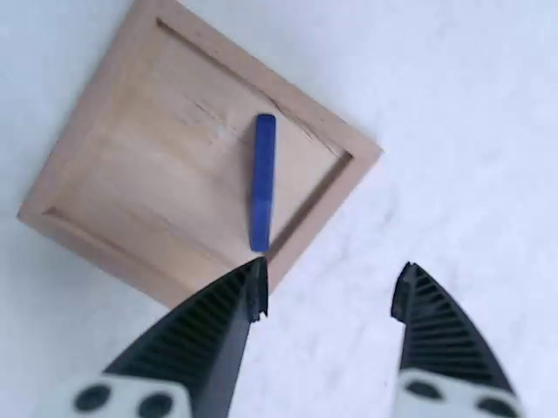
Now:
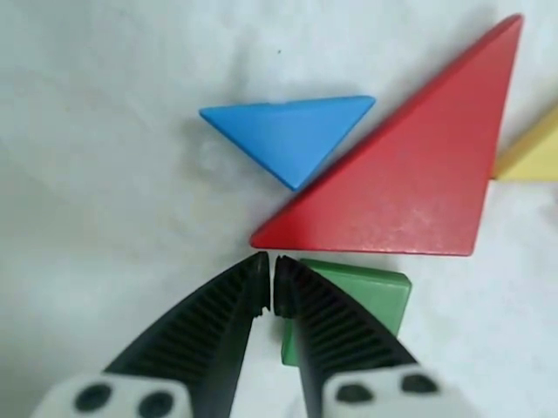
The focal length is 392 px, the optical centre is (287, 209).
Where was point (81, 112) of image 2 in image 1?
out of view
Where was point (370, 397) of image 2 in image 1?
on the gripper
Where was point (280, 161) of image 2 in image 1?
out of view
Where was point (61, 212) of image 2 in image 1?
out of view
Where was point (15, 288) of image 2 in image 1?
out of view
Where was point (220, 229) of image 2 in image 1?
out of view
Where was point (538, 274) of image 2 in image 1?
out of view
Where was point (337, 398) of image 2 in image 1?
on the gripper
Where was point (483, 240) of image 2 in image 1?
out of view
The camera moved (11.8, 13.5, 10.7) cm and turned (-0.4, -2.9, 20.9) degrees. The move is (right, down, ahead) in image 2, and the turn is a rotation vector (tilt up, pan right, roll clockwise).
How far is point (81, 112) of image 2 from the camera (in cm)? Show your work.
Same point in image 1: out of view, so can't triangulate
Depth by eye: about 11.1 cm
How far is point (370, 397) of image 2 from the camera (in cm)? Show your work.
Same point in image 1: it moves with the camera, so can't triangulate
Depth by eye: about 7.4 cm
